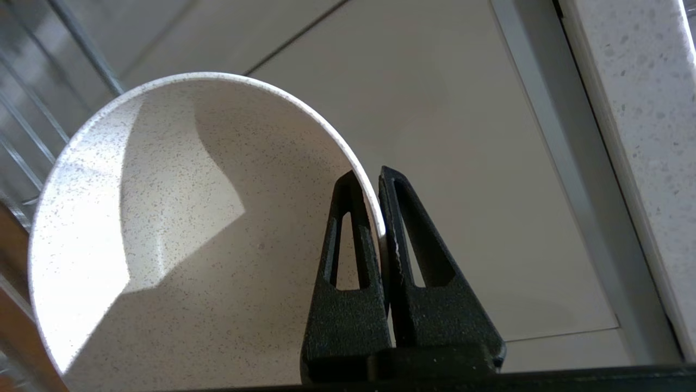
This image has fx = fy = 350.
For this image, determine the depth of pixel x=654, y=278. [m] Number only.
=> 0.240
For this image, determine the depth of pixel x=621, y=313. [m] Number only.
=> 0.267
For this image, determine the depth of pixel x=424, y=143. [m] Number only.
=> 0.268
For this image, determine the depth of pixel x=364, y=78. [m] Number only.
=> 0.261
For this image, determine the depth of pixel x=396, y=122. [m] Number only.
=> 0.268
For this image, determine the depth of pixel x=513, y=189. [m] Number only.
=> 0.262
